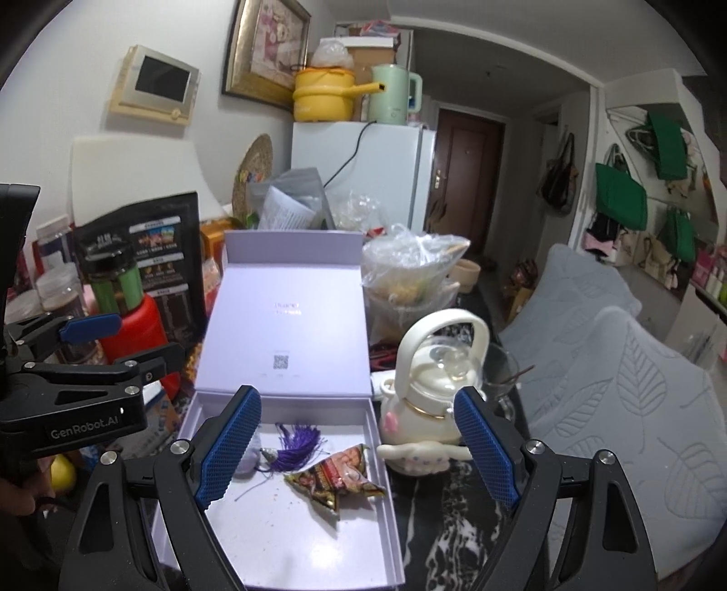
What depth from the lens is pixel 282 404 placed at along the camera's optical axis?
31.7 cm

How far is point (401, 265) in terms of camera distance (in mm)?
419

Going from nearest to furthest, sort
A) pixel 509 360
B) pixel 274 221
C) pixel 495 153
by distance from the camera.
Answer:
pixel 509 360 < pixel 274 221 < pixel 495 153

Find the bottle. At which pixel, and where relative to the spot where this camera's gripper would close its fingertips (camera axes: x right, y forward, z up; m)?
(436,391), offset (0.067, 0.097, -0.033)

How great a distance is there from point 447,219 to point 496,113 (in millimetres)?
1685

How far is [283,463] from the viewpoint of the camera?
279 mm

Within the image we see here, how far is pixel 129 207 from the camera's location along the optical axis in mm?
288

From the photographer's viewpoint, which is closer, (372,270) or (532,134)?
(372,270)

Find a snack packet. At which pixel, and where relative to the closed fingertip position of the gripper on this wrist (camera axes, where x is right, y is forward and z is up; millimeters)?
(336, 475), offset (-21, 109, -124)

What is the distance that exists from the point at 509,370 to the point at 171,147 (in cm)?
76.5

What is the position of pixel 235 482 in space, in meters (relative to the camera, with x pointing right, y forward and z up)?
(-0.139, 0.253, -0.195)

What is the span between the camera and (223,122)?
589 mm

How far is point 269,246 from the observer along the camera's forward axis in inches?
16.57

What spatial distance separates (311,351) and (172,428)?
22.6 cm

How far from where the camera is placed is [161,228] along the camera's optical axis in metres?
0.325

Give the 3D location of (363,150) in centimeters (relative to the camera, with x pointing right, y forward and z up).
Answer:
(2.1, 84.6, 54.5)

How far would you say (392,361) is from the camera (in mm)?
465

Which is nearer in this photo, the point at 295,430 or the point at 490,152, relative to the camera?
the point at 295,430

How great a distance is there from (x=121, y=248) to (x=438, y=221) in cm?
377.7
